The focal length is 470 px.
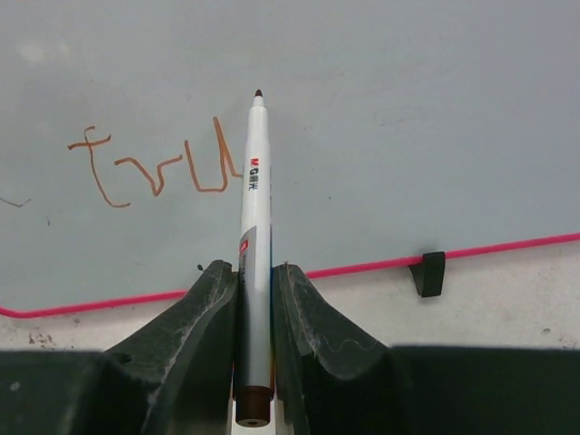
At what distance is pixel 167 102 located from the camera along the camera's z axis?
0.21m

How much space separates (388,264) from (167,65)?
17.6 centimetres

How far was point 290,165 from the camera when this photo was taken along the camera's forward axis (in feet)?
0.80

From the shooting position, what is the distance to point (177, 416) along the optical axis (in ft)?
0.16

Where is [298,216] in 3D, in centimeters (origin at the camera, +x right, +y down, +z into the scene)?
(0.4, -0.1, 26.3)

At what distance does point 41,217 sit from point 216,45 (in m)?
0.13

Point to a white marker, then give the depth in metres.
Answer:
(254, 184), 0.158 metres

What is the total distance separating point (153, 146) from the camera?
226mm

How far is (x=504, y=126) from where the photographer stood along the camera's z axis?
0.810 ft

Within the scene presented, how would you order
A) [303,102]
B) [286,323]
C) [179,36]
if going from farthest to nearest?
[303,102]
[179,36]
[286,323]

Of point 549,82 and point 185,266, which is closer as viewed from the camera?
point 549,82

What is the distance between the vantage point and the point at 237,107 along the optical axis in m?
0.22

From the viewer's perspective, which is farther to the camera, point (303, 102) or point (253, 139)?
point (303, 102)

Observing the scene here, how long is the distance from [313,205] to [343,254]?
42 mm

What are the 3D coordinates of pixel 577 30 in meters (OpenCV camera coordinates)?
(0.134, -0.087, 0.221)

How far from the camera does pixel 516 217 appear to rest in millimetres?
285

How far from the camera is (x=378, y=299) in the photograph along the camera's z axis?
1.011ft

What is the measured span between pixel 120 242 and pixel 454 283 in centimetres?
21.5
